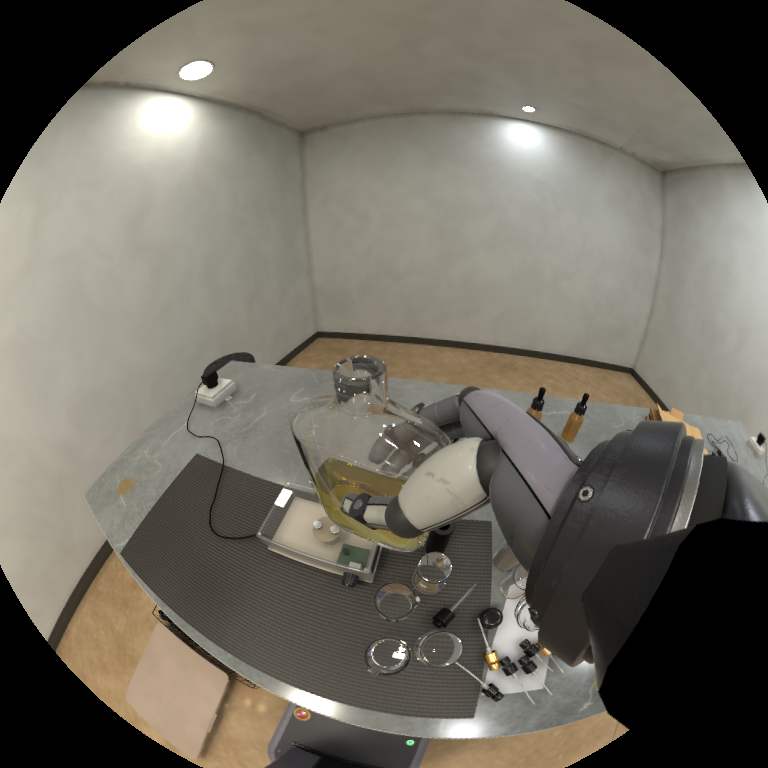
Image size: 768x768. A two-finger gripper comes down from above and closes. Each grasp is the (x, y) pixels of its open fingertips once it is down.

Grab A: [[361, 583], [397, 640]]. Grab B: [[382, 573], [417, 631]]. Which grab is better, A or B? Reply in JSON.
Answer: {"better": "B", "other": "blocked"}

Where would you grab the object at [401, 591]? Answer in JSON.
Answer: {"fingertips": [[365, 602], [427, 603]]}

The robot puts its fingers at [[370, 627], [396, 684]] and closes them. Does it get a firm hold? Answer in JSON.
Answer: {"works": true}

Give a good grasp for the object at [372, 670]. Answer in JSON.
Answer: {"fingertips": [[383, 677], [392, 632]]}

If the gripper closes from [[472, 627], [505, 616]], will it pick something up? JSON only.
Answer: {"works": true}

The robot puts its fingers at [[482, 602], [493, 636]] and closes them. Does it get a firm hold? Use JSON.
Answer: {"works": true}

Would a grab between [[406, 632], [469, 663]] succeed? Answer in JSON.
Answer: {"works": false, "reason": "blocked"}

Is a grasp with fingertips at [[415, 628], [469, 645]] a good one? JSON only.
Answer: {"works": true}

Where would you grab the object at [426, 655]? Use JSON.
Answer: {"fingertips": [[432, 673], [443, 623]]}

